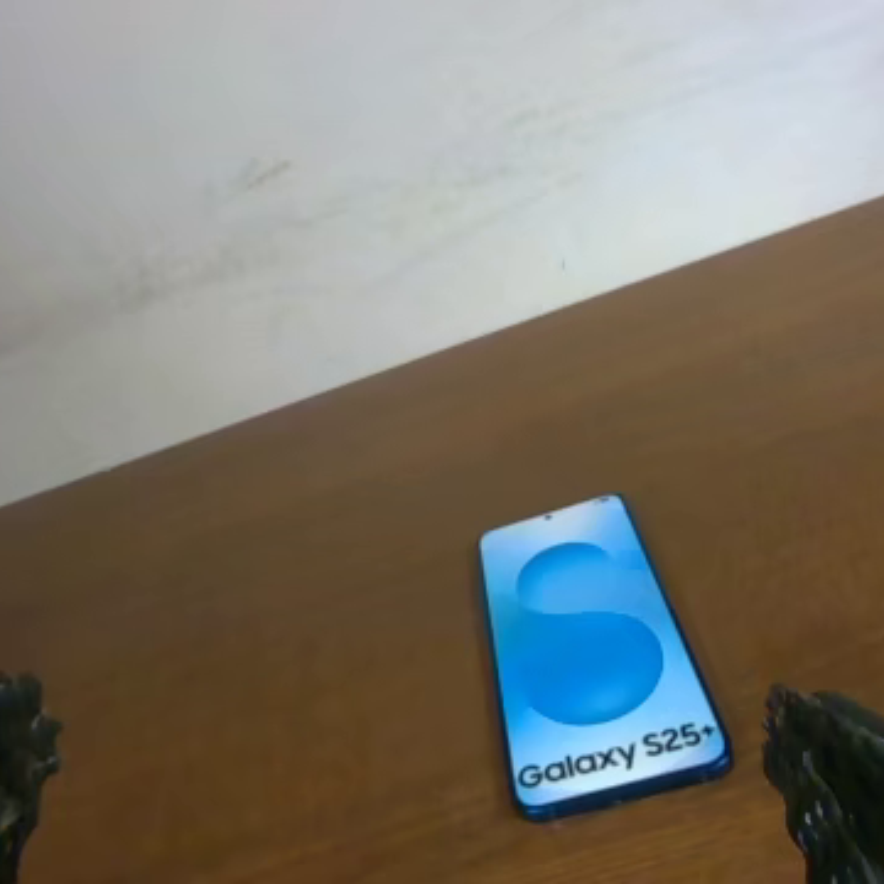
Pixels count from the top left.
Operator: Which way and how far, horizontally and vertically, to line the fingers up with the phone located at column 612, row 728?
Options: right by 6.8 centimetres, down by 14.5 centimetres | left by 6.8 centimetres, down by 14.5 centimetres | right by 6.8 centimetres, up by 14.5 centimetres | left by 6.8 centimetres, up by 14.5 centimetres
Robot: right by 6.8 centimetres, down by 14.5 centimetres
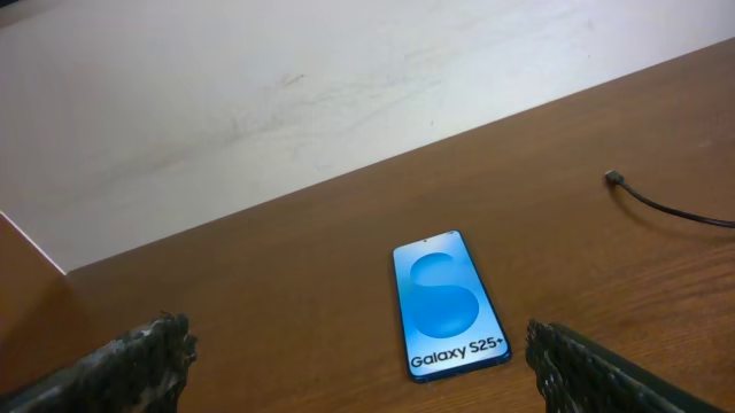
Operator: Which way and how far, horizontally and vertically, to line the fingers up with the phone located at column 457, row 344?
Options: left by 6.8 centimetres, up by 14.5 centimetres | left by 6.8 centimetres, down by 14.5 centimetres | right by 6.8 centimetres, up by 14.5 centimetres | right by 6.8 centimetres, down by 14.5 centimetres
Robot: right by 6.8 centimetres, down by 14.5 centimetres
